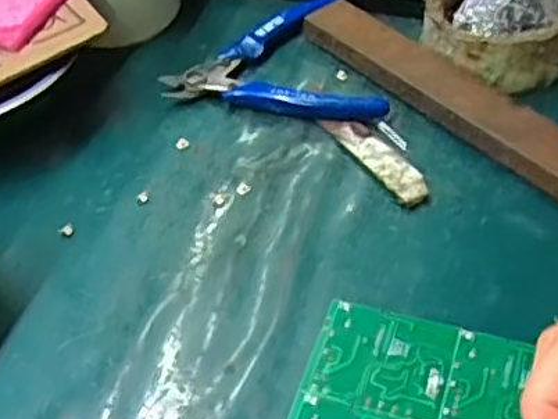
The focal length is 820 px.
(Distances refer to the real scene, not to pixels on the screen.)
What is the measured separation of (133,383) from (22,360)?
0.167 feet

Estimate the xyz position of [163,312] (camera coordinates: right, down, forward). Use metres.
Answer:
(-0.051, 0.045, 0.363)

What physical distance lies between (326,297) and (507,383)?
0.085 metres

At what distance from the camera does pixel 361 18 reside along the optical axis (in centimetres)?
47.8

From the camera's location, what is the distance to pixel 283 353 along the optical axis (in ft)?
1.118

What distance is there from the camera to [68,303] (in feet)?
1.213

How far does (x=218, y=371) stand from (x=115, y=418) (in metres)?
0.044

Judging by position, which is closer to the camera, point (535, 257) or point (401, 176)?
point (535, 257)

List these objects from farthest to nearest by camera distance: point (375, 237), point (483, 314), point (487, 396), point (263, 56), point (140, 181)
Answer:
point (263, 56)
point (140, 181)
point (375, 237)
point (483, 314)
point (487, 396)

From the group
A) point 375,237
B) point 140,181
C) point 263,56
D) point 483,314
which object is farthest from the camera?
point 263,56

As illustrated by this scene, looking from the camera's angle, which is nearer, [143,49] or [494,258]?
[494,258]

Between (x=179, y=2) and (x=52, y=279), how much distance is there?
22.6cm

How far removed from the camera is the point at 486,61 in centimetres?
43.1

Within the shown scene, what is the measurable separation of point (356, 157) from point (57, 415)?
0.619 ft

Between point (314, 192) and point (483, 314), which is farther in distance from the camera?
point (314, 192)

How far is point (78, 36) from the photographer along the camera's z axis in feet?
1.417

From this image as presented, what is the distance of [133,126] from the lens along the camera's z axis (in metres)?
0.456

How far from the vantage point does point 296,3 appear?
1.705 feet

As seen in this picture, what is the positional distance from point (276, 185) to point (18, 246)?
127 mm

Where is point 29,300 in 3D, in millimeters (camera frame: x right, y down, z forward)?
(-112, 41, 373)

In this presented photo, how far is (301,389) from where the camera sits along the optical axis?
1.046 ft

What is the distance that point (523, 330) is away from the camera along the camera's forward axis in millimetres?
328

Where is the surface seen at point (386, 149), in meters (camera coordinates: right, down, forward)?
(0.055, -0.031, 0.418)
